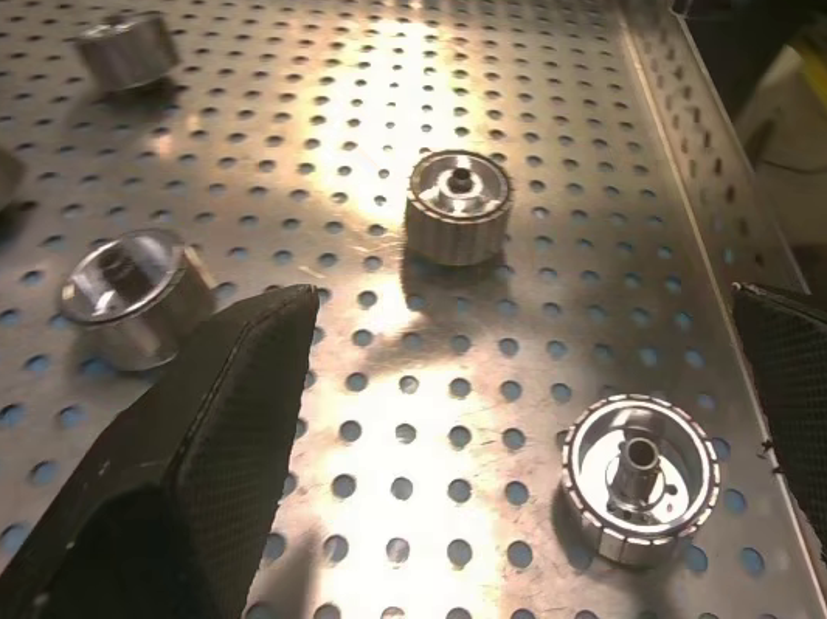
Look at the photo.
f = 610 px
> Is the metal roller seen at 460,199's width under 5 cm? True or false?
true
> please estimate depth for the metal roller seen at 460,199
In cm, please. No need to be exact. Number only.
19
